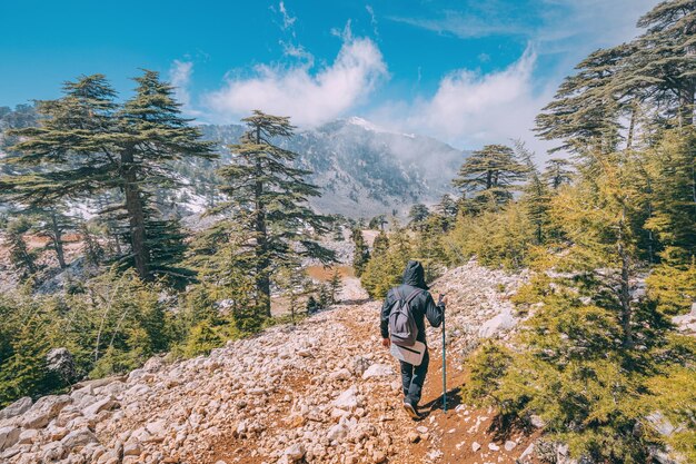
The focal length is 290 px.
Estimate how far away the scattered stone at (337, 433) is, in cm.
384.4
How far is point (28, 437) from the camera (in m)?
4.488
